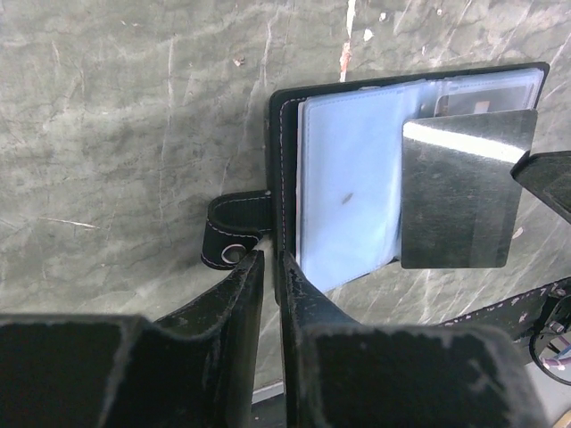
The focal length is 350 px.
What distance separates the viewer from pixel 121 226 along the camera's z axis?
0.131 metres

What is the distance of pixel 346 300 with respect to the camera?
0.208 m

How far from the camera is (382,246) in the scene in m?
0.184

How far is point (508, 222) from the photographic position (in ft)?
0.571

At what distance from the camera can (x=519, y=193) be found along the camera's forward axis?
0.167 m

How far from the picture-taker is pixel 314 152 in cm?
13.5

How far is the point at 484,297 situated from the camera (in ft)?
0.930

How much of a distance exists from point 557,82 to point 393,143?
4.83 inches

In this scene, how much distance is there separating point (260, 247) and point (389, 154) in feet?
0.232

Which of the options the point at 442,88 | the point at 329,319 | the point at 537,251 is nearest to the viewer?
the point at 329,319

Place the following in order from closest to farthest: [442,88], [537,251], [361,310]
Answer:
[442,88], [361,310], [537,251]

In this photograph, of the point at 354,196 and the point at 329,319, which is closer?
the point at 329,319

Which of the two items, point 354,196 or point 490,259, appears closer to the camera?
point 354,196

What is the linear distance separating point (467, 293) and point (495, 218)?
117 mm

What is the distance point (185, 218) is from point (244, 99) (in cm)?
5.2

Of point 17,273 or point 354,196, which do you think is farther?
point 354,196

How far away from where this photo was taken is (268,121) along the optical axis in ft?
0.444

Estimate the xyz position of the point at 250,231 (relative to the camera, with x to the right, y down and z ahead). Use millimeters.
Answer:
(-13, 6, 137)

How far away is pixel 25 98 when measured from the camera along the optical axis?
10.1 centimetres

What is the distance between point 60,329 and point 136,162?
9.8cm

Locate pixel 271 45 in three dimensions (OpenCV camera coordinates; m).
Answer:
(-0.005, -0.061, 0.123)

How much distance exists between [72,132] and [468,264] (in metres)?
0.191

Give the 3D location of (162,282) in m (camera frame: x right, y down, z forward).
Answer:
(-0.052, 0.028, 0.149)
